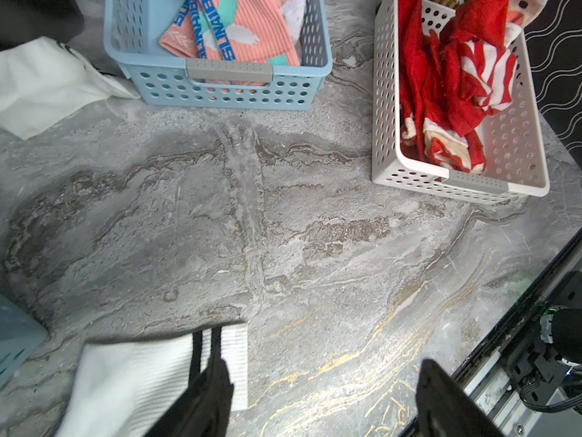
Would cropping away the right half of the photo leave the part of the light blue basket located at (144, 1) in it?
Yes.
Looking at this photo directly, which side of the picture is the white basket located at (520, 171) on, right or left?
Right.
